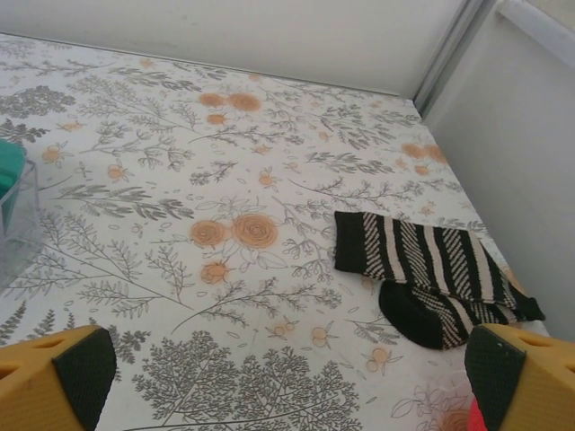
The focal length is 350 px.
Q1. Need depth of pixel (184,300) from the camera. A rough figure will do.
A1. 257 mm

Q2. What's the camera's distance to pixel (318,59)? A rough figure will do.
A2. 549 mm

Q3. What's the depth of pixel (84,206) in this frame? A rough figure will do.
A3. 289 mm

Q4. What depth would a depth sensor at the camera report for pixel (552,147)? A rough figure will do.
A4. 419 mm

Q5. Given pixel (369,74) and pixel (521,302), return the one farther from the camera.
A5. pixel (369,74)

